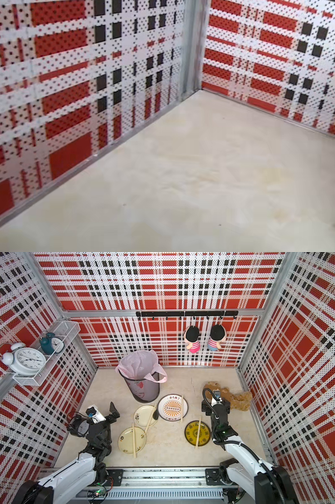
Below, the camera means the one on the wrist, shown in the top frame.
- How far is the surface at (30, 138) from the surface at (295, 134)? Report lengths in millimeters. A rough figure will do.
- about 398 millimeters
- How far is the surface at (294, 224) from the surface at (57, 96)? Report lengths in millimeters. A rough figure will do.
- about 329 millimeters
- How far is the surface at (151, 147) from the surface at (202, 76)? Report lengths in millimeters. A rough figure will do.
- about 271 millimeters
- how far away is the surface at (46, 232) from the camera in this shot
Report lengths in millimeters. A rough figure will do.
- about 336 millimeters
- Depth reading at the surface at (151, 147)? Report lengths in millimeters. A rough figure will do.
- about 452 millimeters
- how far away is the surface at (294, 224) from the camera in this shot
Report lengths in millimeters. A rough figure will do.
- about 332 millimeters
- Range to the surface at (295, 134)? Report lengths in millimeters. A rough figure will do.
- about 497 millimeters
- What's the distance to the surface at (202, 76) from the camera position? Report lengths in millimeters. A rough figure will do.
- about 663 millimeters
